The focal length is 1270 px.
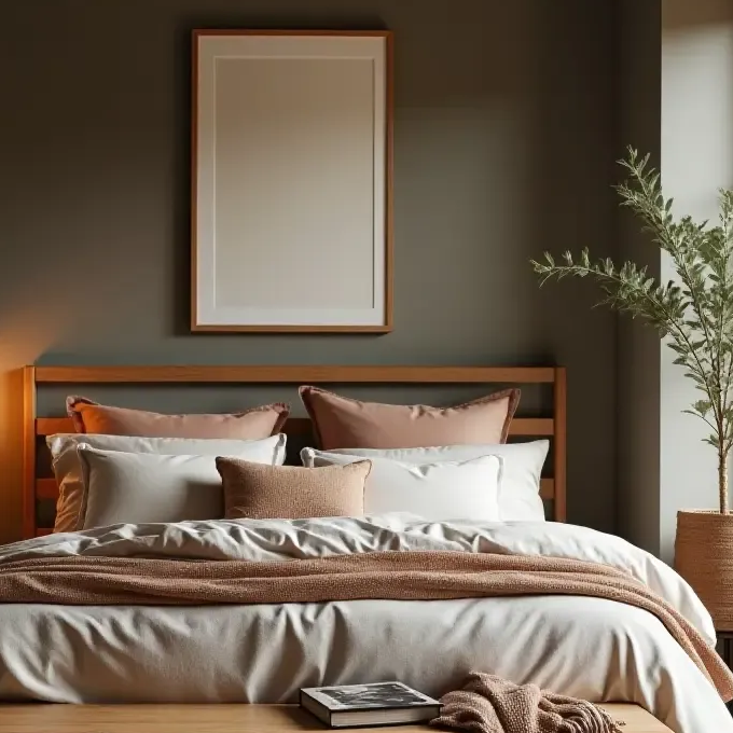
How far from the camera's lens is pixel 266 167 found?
4990mm

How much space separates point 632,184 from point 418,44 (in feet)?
3.27

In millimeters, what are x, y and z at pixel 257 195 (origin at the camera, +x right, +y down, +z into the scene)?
(-427, -663, 4974)

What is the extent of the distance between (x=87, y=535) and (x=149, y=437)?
3.69 feet

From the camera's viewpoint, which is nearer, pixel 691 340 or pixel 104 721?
pixel 104 721

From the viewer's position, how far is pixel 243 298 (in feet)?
16.2

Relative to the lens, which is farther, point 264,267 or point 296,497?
point 264,267

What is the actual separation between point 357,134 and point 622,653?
2748 millimetres

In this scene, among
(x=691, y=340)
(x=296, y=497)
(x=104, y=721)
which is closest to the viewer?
(x=104, y=721)

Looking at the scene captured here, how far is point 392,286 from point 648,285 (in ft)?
3.64

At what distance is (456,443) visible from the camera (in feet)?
15.1

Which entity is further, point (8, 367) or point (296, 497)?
point (8, 367)

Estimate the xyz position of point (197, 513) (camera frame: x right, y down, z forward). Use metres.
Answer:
(-0.53, 0.46, 3.98)

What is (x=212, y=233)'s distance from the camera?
4952mm

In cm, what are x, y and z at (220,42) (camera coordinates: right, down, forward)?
(-57, -125, 497)

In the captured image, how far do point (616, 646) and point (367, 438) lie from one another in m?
1.85

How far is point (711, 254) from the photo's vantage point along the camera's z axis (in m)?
4.19

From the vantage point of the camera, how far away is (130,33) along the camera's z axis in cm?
499

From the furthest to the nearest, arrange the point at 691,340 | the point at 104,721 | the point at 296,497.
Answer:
the point at 691,340, the point at 296,497, the point at 104,721

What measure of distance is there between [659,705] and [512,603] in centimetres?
39

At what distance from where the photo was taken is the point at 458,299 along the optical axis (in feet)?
16.6

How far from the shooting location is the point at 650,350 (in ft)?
15.4

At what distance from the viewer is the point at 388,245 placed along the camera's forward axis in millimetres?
5009
